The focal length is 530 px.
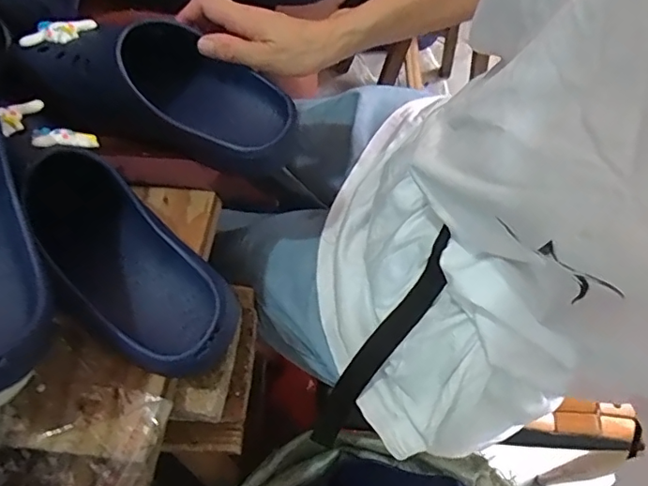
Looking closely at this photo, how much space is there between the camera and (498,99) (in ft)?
0.844

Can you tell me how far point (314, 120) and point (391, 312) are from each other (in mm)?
308

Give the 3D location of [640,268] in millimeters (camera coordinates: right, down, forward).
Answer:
(126, 10, 209)

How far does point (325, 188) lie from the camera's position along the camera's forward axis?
0.658 meters

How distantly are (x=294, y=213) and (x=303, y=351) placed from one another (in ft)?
0.558

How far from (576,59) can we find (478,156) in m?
0.077

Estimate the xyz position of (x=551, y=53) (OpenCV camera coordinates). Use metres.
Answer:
(0.095, -0.079, 0.217)

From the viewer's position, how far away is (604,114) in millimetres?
200

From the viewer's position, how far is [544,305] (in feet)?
1.083

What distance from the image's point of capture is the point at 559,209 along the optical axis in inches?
9.22

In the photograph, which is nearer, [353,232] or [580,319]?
[580,319]

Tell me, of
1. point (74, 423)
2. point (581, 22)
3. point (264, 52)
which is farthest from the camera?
point (264, 52)

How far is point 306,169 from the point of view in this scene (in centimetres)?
63.8

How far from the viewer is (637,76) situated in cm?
18.3

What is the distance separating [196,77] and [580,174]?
355mm

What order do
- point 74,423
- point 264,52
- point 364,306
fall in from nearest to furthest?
point 74,423, point 264,52, point 364,306

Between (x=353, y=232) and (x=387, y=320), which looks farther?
(x=353, y=232)

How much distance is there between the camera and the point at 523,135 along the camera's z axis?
240mm

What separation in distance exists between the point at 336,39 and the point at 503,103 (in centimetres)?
23.2

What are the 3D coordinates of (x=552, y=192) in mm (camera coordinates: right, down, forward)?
(101, -22, 233)

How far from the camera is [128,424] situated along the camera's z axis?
0.357 metres

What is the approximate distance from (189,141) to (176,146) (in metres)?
0.015

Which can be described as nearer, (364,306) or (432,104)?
(364,306)
